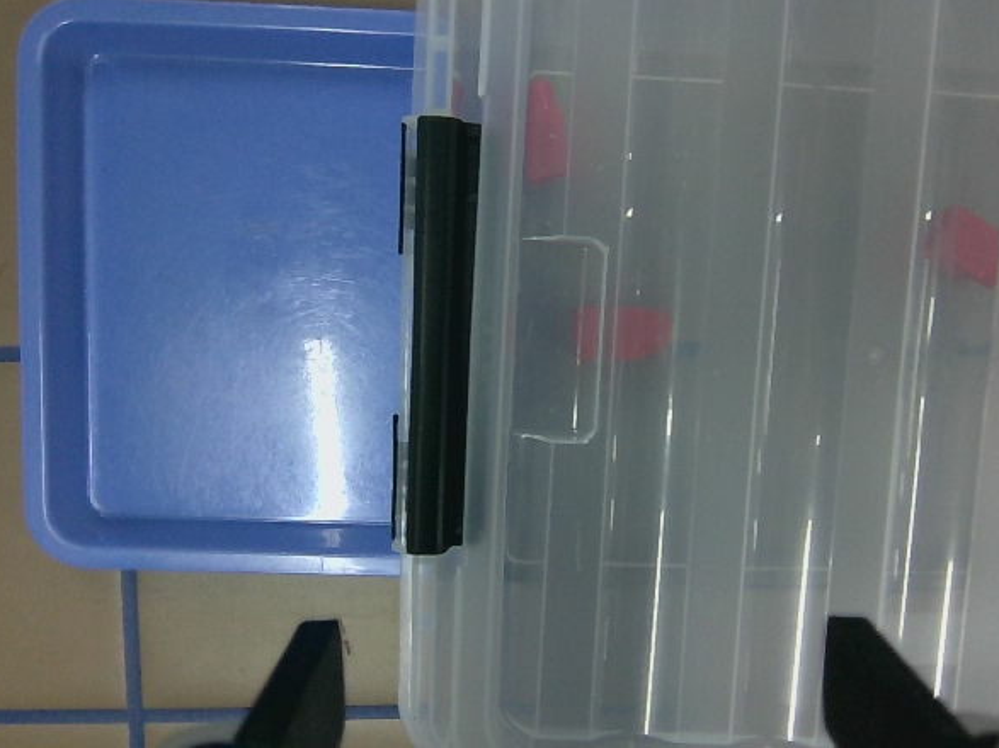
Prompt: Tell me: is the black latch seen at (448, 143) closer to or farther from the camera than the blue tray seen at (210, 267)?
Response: closer

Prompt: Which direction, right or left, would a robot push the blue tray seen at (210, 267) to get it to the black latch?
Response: right

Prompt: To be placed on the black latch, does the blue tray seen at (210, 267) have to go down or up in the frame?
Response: up

